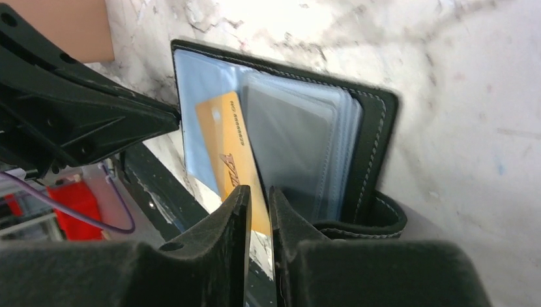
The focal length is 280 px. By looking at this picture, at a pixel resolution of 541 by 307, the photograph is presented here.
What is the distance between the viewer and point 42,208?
6.569 feet

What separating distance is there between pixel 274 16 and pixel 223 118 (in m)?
0.063

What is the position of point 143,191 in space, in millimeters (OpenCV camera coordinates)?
(-163, 49, 361)

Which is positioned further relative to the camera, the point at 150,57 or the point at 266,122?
the point at 150,57

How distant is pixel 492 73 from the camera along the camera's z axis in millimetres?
80

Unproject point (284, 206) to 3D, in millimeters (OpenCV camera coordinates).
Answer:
(5, 20, 110)

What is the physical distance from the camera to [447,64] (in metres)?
0.087

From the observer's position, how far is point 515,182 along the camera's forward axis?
3.29 inches

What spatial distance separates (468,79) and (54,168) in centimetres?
24.7

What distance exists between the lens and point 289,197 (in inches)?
5.67

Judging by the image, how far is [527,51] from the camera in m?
0.074

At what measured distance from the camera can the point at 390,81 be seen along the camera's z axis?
0.101m

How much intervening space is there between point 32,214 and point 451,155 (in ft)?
8.564

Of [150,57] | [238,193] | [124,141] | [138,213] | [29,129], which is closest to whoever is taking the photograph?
[238,193]

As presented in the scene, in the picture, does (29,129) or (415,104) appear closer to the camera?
(415,104)

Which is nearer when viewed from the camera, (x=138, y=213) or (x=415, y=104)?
(x=415, y=104)

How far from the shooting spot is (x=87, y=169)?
64.4 centimetres

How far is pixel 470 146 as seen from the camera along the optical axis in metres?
0.089

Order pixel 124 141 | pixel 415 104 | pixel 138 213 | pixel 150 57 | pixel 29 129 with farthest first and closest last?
pixel 138 213 > pixel 150 57 > pixel 124 141 > pixel 29 129 > pixel 415 104

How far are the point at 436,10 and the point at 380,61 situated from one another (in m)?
0.022

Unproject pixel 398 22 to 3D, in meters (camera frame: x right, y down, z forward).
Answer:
(0.043, -0.044, 0.094)

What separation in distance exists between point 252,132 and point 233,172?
3.7 centimetres
